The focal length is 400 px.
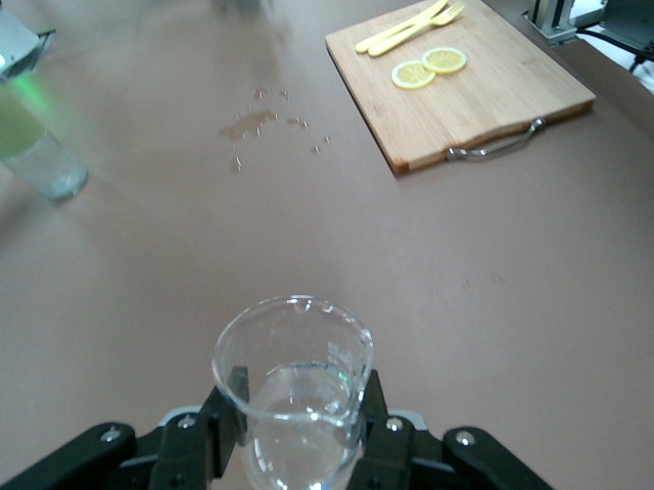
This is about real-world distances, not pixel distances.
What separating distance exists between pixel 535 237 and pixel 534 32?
1.141 feet

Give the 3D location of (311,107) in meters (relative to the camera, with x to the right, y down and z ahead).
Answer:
(-0.026, -0.198, 0.562)

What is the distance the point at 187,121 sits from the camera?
0.61 metres

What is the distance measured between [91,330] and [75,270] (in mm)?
102

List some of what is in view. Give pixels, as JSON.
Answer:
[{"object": "beaker", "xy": [293, 374]}]

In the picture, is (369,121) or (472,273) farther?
(369,121)

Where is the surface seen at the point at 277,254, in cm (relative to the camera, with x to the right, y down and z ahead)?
(-5.6, 0.9, 42.9)

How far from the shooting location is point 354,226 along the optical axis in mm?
428

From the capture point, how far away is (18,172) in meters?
0.53

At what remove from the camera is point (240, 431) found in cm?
14.7

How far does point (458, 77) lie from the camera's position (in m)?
0.50

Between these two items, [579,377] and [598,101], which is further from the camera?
[598,101]

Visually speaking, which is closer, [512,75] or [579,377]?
[579,377]

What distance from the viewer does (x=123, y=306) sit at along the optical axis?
43.5 centimetres

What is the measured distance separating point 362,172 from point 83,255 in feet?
1.20

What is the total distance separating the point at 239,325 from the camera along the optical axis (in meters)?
0.18

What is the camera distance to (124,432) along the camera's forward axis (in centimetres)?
10.7

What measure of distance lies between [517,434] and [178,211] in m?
0.43
